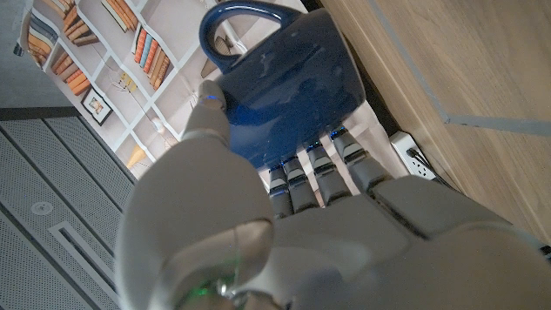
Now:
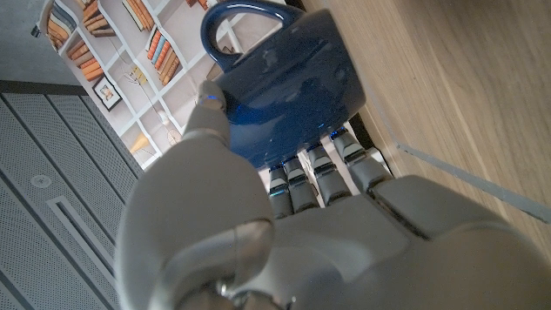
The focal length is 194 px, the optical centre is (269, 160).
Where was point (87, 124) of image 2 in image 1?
[87, 144]
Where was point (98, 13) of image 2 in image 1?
[78, 19]
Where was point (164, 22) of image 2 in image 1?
[149, 18]
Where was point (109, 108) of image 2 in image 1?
[100, 122]
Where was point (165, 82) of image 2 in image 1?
[157, 85]
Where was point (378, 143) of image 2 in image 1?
[408, 124]
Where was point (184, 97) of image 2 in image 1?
[178, 99]
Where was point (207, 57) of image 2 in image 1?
[200, 53]
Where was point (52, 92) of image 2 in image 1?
[49, 116]
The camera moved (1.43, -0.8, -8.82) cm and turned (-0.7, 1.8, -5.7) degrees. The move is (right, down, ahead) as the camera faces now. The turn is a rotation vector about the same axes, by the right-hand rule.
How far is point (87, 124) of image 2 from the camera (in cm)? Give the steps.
In image 1: (87, 144)
Lens distortion: small
Corrected for the turn = (87, 144) rotated by (0.7, -1.8, 5.7) degrees = (78, 122)
Shift in x = 78 - 87 = -9 px, too small to triangulate
Estimated depth ≈ 153.1 cm
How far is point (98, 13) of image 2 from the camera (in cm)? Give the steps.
In image 1: (78, 19)
Lens distortion: small, but non-square pixels can throw off triangulation
Estimated depth ≈ 71.8 cm
